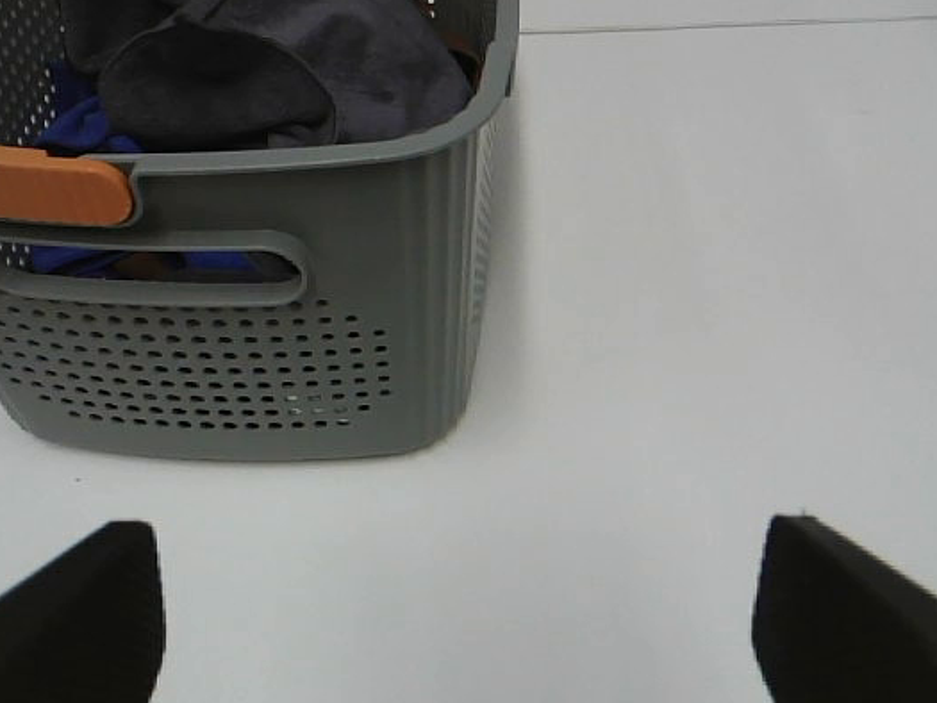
Comparing the orange-brown handle @ (8, 182) with the dark charcoal-grey towel @ (275, 59), the object farther away from the gripper's fingertips is the dark charcoal-grey towel.
Since the grey perforated basket @ (232, 343) won't move, the orange-brown handle @ (8, 182) must go to the right in the image to meet it.
The answer for where the dark charcoal-grey towel @ (275, 59) is vertically in the image relative to the grey perforated basket @ (232, 343) is up.
